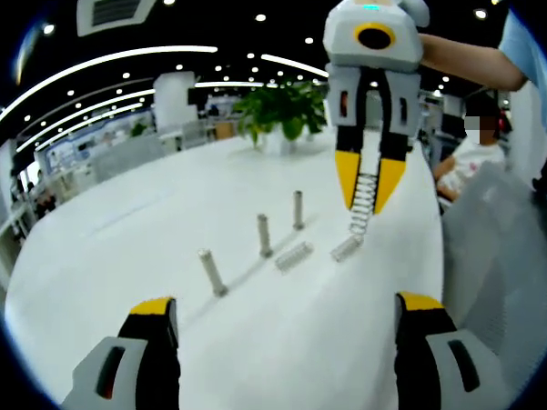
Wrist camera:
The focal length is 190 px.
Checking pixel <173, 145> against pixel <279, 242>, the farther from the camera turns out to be pixel <173, 145>.
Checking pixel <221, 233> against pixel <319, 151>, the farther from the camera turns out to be pixel <319, 151>.
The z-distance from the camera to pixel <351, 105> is 5.2 inches.
